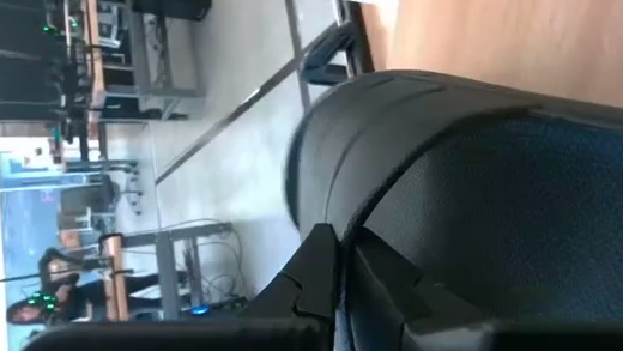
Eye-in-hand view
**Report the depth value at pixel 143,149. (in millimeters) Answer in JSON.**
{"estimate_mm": 4801}

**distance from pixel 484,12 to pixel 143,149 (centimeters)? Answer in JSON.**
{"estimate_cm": 512.5}

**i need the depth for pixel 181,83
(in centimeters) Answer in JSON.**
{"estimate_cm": 334.7}

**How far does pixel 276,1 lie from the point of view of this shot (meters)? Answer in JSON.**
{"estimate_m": 2.275}

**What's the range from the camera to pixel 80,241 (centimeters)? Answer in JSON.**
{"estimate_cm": 430.3}

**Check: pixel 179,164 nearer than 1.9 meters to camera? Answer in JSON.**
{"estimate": false}

